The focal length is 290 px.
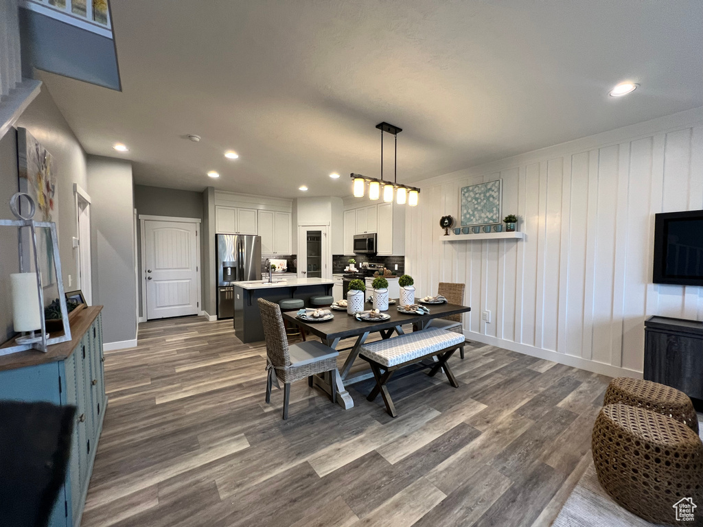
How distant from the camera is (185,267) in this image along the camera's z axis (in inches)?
235

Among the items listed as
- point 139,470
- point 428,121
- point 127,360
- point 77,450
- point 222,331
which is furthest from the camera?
point 222,331

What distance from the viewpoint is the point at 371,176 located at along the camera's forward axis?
188 inches

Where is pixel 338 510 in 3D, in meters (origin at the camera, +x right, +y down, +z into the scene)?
(-0.07, 1.28, 1.49)

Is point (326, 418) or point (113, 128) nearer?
point (326, 418)

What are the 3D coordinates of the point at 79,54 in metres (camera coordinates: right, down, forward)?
(-1.85, -1.43, 1.97)

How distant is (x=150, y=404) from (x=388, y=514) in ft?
7.26

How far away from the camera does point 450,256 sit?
464cm

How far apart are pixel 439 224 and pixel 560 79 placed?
2.74 meters

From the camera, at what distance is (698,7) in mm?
1490

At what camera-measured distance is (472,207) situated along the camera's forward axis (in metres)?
4.26

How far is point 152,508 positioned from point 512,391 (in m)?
2.88

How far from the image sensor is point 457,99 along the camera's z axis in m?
2.38

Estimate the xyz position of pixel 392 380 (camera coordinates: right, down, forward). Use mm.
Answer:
(431, 1235, 3039)

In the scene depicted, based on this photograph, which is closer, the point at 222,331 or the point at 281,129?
the point at 281,129

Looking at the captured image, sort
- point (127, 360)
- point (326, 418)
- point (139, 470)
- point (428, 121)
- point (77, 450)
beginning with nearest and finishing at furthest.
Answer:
point (77, 450)
point (139, 470)
point (326, 418)
point (428, 121)
point (127, 360)

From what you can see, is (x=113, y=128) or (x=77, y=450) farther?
(x=113, y=128)

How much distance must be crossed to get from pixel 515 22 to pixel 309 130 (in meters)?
1.94

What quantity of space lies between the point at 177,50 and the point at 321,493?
9.15 feet

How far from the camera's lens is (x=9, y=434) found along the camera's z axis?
3.57 feet

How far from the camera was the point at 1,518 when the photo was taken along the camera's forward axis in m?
1.04

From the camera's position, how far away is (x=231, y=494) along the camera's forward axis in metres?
1.59

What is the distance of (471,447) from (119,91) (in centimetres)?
373
